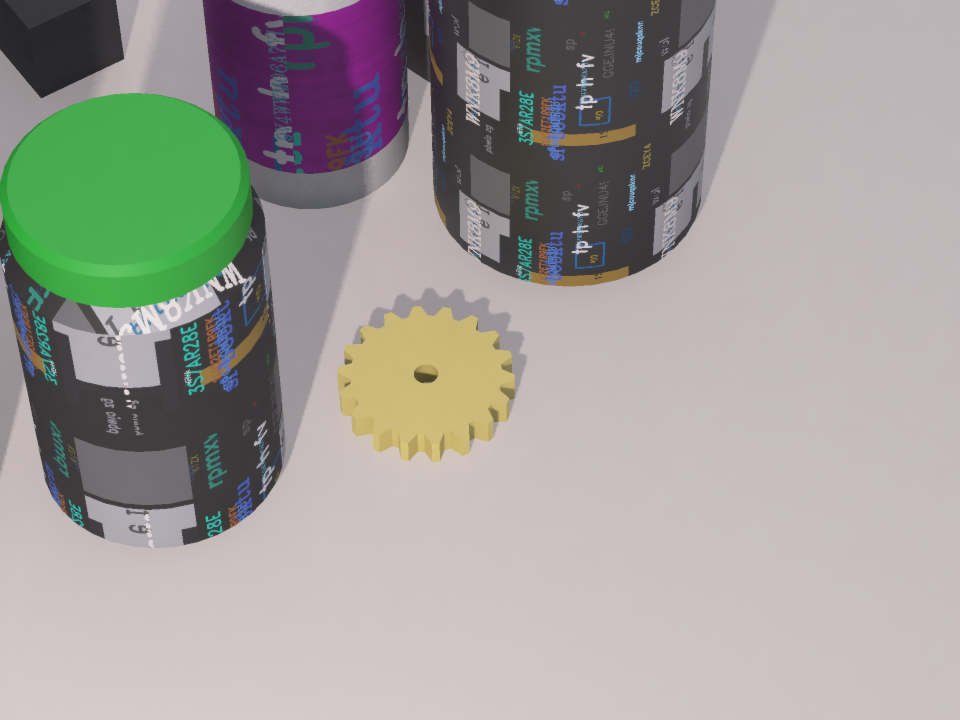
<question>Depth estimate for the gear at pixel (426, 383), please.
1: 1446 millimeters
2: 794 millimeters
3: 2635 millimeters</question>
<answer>2</answer>
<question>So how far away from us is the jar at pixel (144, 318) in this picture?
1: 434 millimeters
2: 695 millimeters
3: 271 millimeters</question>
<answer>2</answer>
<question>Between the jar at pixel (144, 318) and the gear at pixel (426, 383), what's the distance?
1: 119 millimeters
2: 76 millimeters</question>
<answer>1</answer>
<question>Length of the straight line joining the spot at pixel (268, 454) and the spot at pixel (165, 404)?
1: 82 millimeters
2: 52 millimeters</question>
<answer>2</answer>
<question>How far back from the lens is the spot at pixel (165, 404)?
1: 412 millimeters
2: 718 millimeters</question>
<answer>2</answer>
